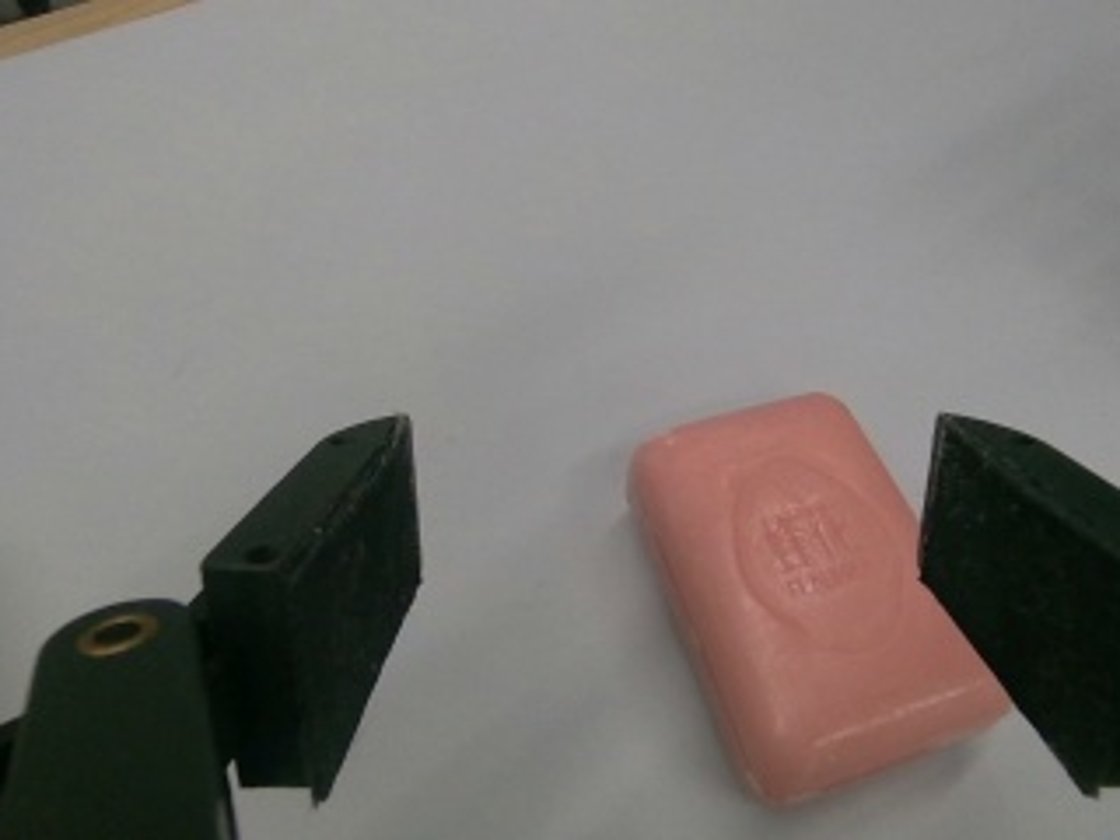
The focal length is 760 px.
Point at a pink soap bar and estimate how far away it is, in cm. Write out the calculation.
Position in the image: (845, 677)
Edges: (742, 410), (883, 764)
Apparent span = √((883 - 742)² + (764 - 410)²) = 381 px
True span ≈ 7.4 cm
Depth = focal length × true span / apparent span = 760 × 7.4 / 381 = 14.8 cm
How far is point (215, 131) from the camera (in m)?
0.272
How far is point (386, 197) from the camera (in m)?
0.251
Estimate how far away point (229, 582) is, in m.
0.066
